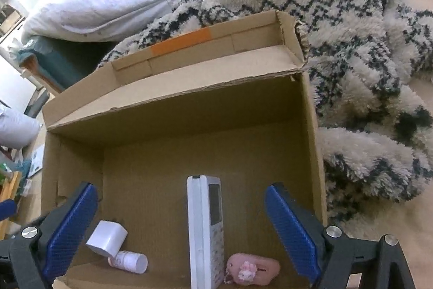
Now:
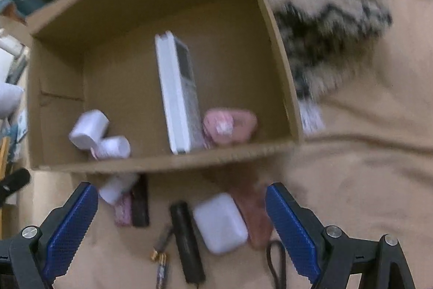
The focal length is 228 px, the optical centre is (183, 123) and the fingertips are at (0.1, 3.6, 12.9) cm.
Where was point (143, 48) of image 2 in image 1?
[171, 165]
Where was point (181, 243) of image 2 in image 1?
out of view
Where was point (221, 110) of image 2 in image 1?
[247, 258]
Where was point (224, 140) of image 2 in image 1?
[245, 283]
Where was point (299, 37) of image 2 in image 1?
[340, 189]
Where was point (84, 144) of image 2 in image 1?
[100, 252]
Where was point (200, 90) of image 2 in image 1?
[227, 227]
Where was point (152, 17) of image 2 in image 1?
[183, 133]
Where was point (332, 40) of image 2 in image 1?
[373, 198]
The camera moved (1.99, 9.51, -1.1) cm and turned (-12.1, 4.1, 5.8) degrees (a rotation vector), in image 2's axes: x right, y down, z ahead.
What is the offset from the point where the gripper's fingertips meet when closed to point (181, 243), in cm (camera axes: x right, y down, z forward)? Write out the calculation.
Same point in image 1: out of view, so can't triangulate
Depth ≈ 20.2 cm
Right of the camera ≈ -0.2 cm
Down from the camera ≈ 11.8 cm
Offset = (right, down, depth) − fingertips = (-0.2, 11.8, 20.2) − (0.1, 3.6, 12.9) = (-0.3, 8.2, 7.3) cm
Would closing now pinch that exact spot? no
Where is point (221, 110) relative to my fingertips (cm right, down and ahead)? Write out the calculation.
Same point in image 1: (247, 258)
Lens distortion: too large to triangulate
Depth ≈ 23.0 cm
Right of the camera = (x − centre x) × depth ÷ focal length = (221 − 183) × 23.0 ÷ 228 = 3.8 cm
Down from the camera = (y − centre y) × depth ÷ focal length = (110 − 123) × 23.0 ÷ 228 = -1.3 cm
Offset = (right, down, depth) − fingertips = (3.8, -1.3, 23.0) − (0.1, 3.6, 12.9) = (3.7, -4.9, 10.1) cm
Would closing now pinch that exact spot? no
